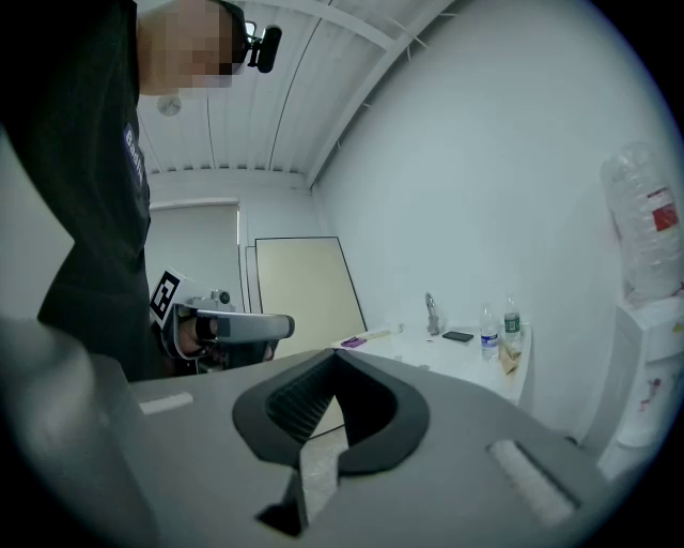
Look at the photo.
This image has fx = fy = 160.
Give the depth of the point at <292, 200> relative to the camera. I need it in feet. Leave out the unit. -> 7.0
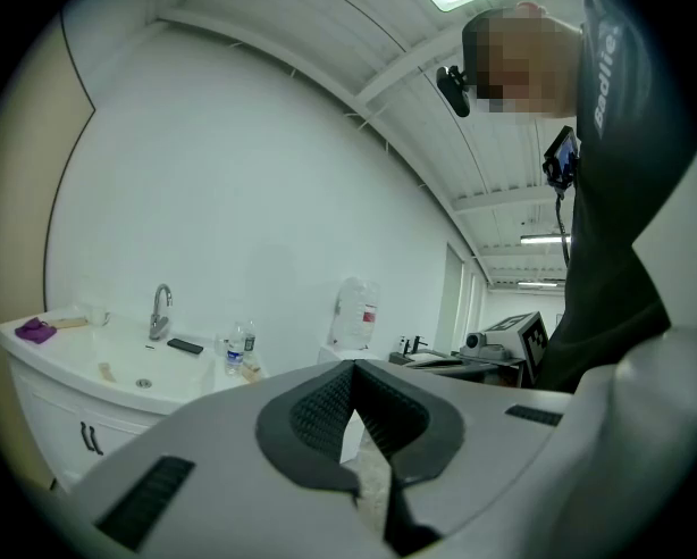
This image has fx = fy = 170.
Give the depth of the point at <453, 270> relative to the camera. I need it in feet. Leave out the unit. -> 10.1
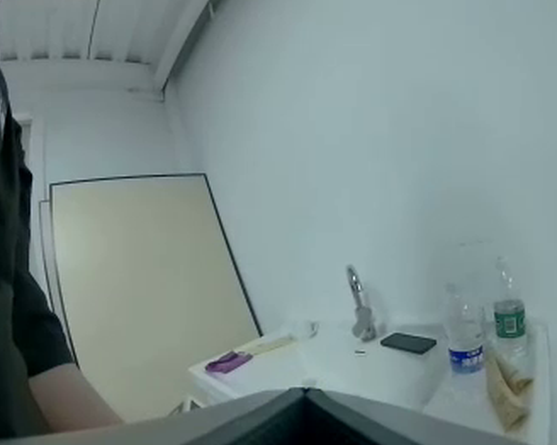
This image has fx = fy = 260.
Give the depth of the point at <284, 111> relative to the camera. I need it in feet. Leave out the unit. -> 3.5
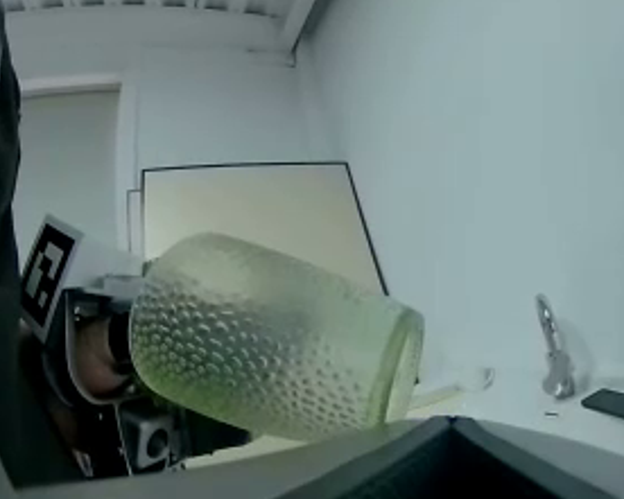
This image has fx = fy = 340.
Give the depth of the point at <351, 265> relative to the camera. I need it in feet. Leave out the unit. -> 4.9
